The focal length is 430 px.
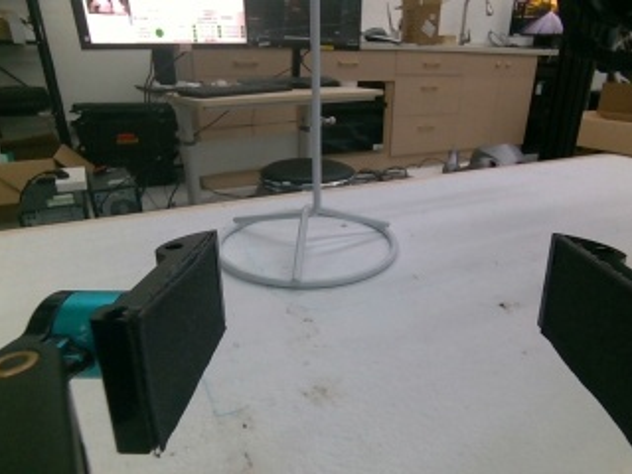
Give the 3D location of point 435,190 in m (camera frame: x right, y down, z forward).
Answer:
(0.133, -0.052, 0.469)

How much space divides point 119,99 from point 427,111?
191.6 cm

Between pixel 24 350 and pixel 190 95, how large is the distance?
1.470 metres

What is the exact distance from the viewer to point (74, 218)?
135.5cm

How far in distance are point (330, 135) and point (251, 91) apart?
0.875m

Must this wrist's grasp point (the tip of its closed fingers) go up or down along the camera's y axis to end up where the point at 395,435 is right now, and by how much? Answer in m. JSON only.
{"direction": "down", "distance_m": 0.071}

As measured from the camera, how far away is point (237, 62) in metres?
2.229

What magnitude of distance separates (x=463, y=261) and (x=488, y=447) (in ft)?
0.535

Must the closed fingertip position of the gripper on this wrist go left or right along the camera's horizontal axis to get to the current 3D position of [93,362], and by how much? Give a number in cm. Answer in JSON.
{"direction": "left", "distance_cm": 5.4}

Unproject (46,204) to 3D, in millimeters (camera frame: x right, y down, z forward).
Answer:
(-813, -99, 1337)

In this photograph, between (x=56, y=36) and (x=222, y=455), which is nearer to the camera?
(x=222, y=455)

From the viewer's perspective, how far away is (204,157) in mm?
1887

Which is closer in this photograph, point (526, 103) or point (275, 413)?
point (275, 413)

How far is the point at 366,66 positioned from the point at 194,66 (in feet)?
2.841

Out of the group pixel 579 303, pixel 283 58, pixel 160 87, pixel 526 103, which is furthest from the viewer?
pixel 526 103

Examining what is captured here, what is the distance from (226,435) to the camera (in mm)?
169

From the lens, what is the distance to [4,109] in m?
2.415

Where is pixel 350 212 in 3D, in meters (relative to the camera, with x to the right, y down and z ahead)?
(0.033, -0.023, 0.403)

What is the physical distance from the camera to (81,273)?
0.967 feet

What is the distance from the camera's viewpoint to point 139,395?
0.069 metres

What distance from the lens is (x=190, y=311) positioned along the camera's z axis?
3.30 inches

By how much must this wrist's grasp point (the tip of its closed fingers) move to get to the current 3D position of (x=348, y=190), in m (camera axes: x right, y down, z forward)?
(0.020, -0.058, 0.357)

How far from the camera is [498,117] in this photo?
269.6 cm

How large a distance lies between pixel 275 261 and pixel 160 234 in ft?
0.367

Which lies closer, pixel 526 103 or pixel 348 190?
pixel 348 190

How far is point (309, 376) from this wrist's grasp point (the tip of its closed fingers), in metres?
0.105

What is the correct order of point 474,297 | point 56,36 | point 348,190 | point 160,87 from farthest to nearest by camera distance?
point 56,36 → point 160,87 → point 348,190 → point 474,297
